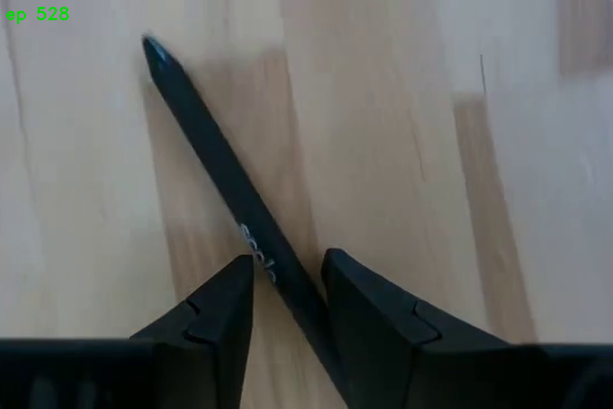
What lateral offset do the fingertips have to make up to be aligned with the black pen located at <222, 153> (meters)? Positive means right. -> -0.018
